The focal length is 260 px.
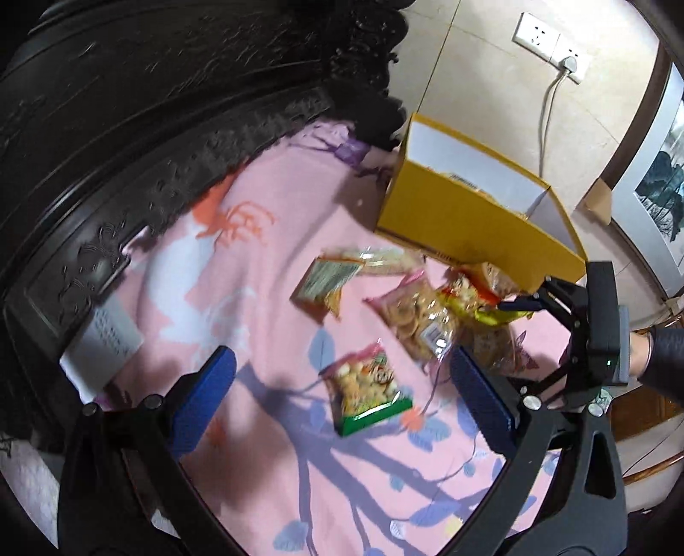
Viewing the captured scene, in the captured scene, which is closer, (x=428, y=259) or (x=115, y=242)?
(x=115, y=242)

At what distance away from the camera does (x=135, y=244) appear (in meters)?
0.255

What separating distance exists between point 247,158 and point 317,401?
0.987 feet

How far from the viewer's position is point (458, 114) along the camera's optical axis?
0.463m

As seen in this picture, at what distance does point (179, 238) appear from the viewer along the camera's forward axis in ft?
0.876

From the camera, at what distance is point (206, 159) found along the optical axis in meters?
0.255

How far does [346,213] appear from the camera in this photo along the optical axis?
14.20 inches

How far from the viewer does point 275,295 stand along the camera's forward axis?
0.865 ft

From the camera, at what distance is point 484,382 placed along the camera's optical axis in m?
0.081

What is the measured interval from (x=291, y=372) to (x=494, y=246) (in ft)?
0.921

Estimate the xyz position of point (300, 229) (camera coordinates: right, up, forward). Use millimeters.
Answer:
(-52, 54, 327)

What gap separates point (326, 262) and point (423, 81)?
47.4 centimetres

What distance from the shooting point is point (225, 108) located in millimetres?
267

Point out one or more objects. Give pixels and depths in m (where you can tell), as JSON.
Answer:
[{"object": "wall socket", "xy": [549, 43]}, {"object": "orange-and-white packet", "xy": [327, 285], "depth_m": 0.250}, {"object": "green-edged snack bag", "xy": [367, 391], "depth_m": 0.211}, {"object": "pink flowered cloth", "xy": [240, 274], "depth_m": 0.250}, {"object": "yellow box", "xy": [470, 218], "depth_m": 0.279}]

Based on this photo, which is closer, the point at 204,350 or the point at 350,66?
the point at 204,350

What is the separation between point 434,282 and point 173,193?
12.74 inches

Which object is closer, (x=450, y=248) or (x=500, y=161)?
(x=450, y=248)

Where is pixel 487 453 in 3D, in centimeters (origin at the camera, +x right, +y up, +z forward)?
(15.6, -19.5, 19.9)
